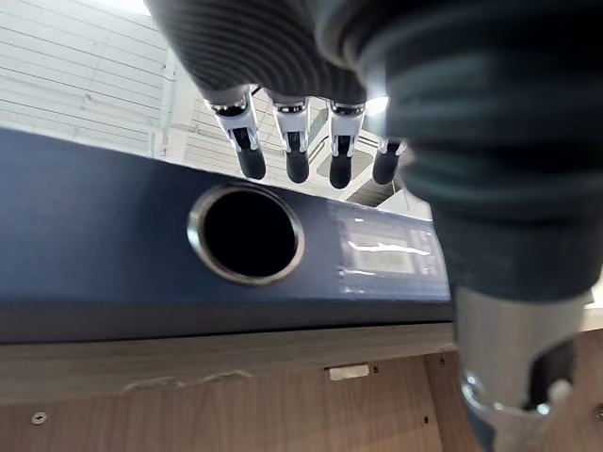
**Question:** From the camera, how far is the spot at pixel 416,293? Round it.
**Answer:** About 15 cm.

**Question:** From the camera, how far is the spot at pixel 345,287? Round it.
**Answer:** About 13 cm.

**Question:** From the camera, how far is the spot at pixel 514,390? Round it.
**Answer:** About 7 cm.

**Question:** From the camera, how far is the spot at pixel 105,200? Round it.
**Answer:** About 10 cm.

**Question:** From the camera, how far is the spot at pixel 428,337? Round it.
**Answer:** About 19 cm.

**Question:** From the camera, how far is the spot at pixel 306,39? Round it.
**Answer:** About 7 cm.

